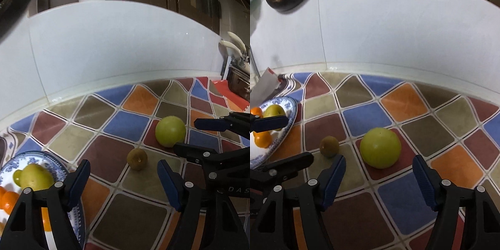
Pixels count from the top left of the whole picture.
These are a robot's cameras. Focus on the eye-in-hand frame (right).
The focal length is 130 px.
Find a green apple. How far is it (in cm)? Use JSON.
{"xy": [380, 148], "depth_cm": 13.7}
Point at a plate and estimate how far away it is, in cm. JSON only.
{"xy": [292, 112], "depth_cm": 21.9}
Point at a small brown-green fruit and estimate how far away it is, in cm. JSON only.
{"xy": [329, 146], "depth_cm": 15.5}
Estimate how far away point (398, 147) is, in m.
0.14
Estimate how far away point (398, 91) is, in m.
0.24
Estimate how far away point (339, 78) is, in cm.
26.5
